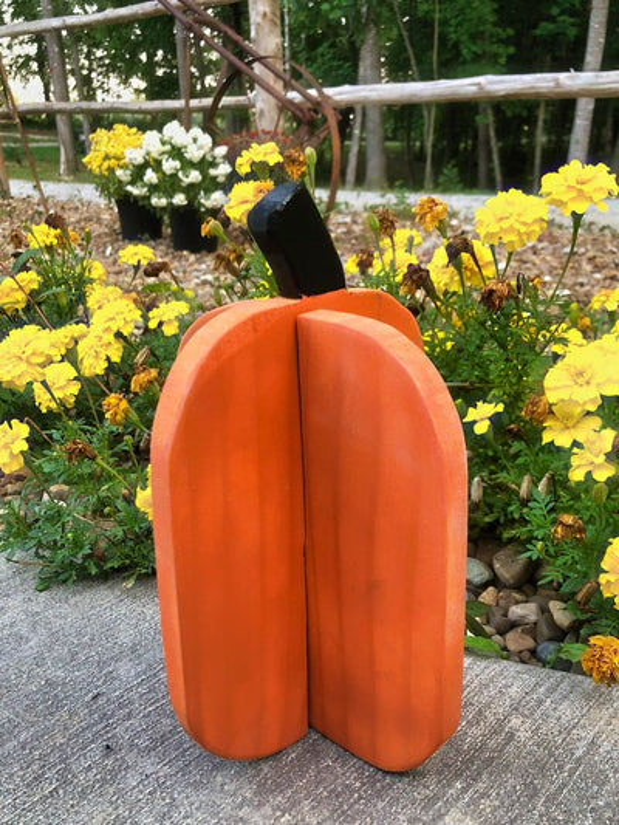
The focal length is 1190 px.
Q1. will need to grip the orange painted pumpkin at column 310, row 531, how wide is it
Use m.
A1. Maybe 0.183 m.

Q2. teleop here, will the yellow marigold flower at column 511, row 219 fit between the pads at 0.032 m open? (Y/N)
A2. N

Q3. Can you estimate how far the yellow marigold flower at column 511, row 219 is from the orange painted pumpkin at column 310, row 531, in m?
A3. My estimate is 0.293 m.

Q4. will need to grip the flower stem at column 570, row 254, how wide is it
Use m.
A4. Around 0.004 m across.

